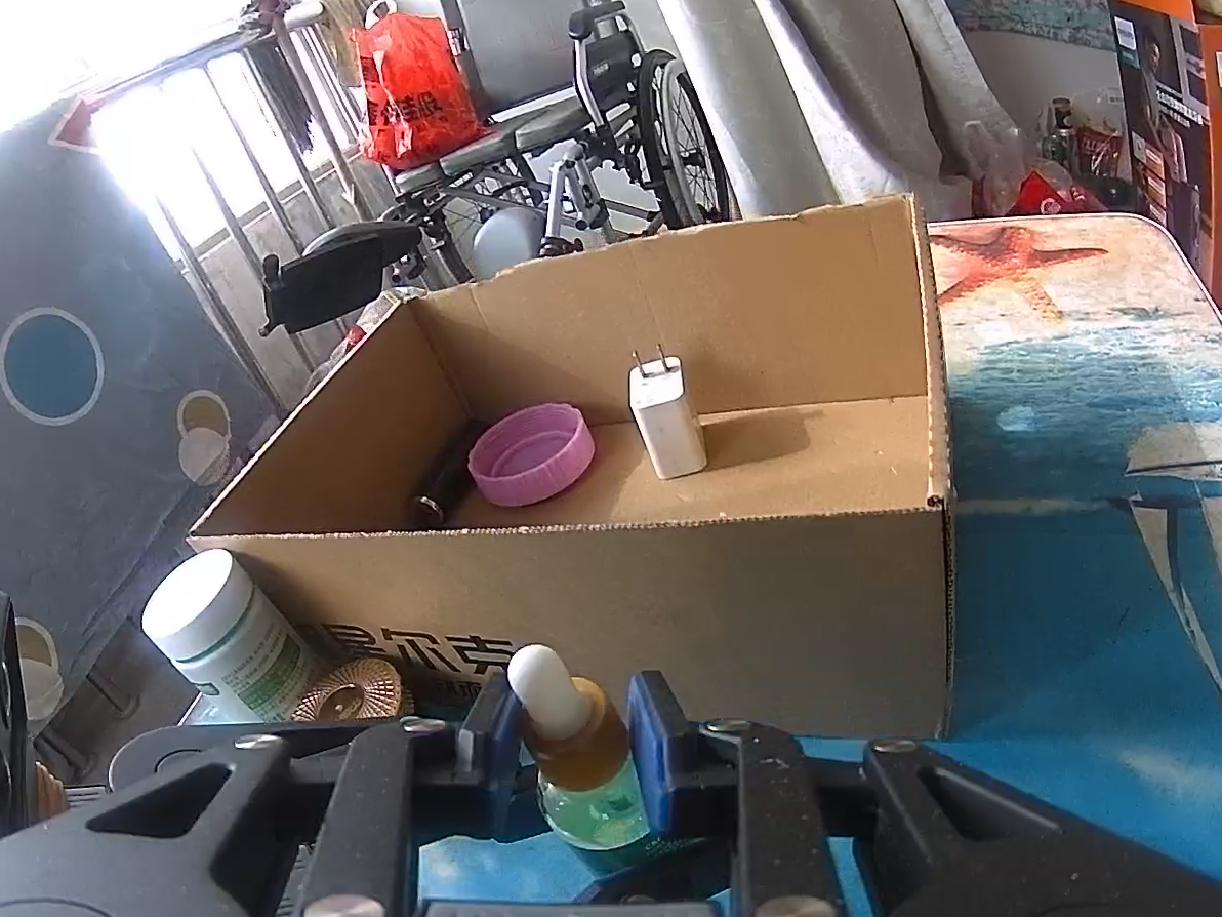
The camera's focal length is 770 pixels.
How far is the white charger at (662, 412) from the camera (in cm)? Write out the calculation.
Actual span ≈ 6.5 cm
Endpoints: (648, 361), (681, 476)
Span in the image = sqrt((681 - 648)^2 + (476 - 361)^2) = 120 px
Depth = focal length * actual span / span in the image = 770 * 6.5 / 120 = 41.7 cm
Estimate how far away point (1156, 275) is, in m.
0.39
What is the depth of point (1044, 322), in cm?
40.2
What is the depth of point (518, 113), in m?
1.70
